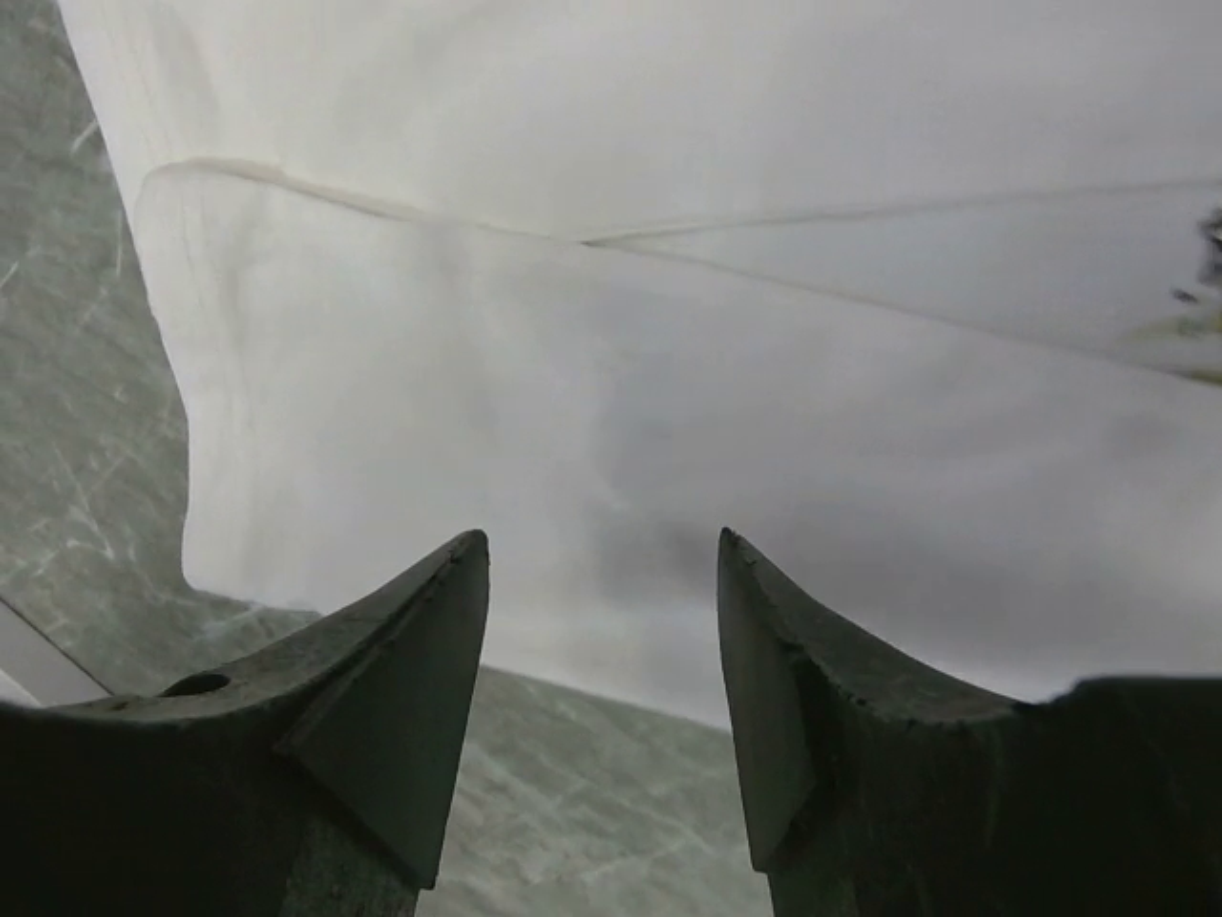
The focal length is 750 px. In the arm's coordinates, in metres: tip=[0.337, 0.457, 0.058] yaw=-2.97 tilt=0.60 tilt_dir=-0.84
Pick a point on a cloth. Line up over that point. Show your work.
Cloth: at (604, 281)
Going straight down, the gripper lands at: (658, 478)
Offset right in the picture ≈ -0.013 m
Offset up in the picture ≈ 0.046 m
Picture right, in the arm's axes = (cos(yaw), sin(yaw)) = (cos(-2.97), sin(-2.97)) = (-0.985, -0.171)
Picture up, in the arm's axes = (-sin(yaw), cos(yaw)) = (0.171, -0.985)
Move = offset right × picture right + offset up × picture up = -0.013 × (-0.985, -0.171) + 0.046 × (0.171, -0.985) = (0.021, -0.043) m
Target = tip + move = (0.337, 0.457) + (0.021, -0.043) = (0.358, 0.414) m
Distance to move = √(0.021² + (-0.043)²) = 0.048 m
Lined up already (within 0.02 m)? 0.048 ≥ 0.02, so no
